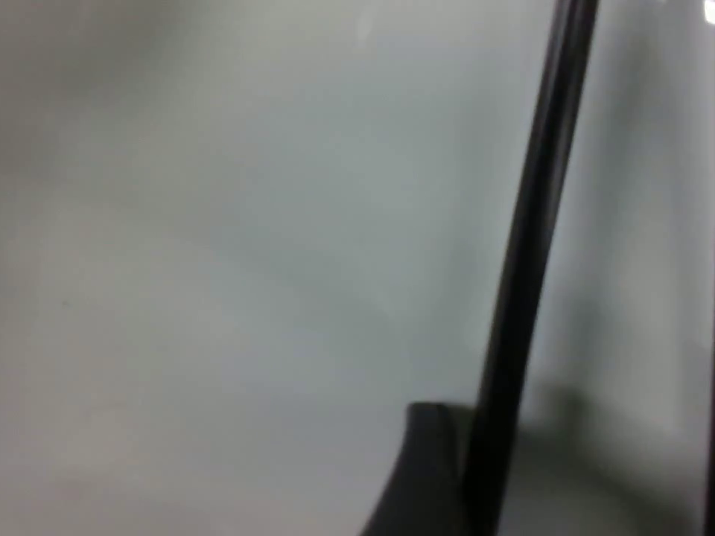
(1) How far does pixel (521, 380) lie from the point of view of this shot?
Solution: about 11.4 cm
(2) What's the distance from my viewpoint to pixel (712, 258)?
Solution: about 10.8 cm
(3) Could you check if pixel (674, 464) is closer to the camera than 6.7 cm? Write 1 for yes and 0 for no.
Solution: 0
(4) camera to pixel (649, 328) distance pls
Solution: about 11.2 cm
